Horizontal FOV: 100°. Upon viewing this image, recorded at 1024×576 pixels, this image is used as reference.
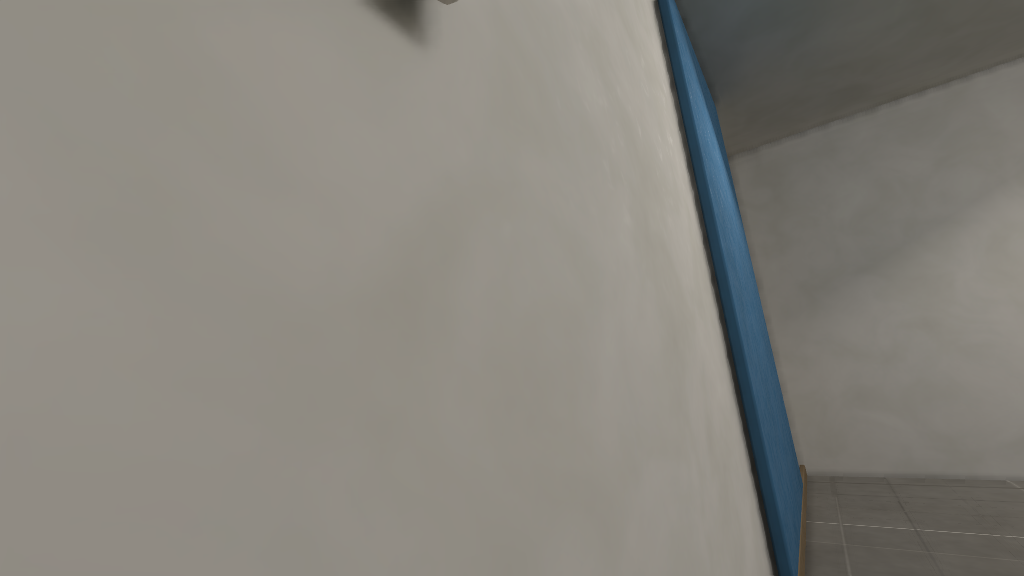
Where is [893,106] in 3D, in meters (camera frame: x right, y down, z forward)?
(2.893, -1.377, 3.261)

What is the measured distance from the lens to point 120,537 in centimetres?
18.0

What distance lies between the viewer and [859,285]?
3.24 metres

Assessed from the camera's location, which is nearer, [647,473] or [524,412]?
[524,412]

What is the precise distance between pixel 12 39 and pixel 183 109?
2.44 inches

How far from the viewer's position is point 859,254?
3.27 metres

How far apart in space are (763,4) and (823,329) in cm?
237.4

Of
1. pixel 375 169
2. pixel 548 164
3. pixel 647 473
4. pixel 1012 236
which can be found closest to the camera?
pixel 375 169

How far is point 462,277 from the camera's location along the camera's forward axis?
0.40m

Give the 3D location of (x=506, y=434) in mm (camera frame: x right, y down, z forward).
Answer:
(-5, 140, 410)

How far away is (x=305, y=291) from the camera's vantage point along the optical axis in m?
0.27

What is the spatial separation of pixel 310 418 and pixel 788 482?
2.22m

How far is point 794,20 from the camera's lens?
238.3cm

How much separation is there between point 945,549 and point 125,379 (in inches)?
114.78

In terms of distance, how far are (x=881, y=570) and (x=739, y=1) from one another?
270.5cm

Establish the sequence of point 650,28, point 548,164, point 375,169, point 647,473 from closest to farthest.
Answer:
point 375,169 < point 548,164 < point 647,473 < point 650,28

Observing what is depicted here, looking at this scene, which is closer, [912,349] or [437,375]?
[437,375]

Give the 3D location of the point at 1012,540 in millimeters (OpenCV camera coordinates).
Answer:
(2231, 1126, 1917)

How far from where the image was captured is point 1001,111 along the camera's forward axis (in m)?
2.93

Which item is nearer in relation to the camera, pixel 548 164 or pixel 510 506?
pixel 510 506

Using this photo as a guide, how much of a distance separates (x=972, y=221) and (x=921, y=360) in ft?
3.30

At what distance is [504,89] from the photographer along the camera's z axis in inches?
21.80

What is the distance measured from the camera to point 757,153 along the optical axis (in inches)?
147.71
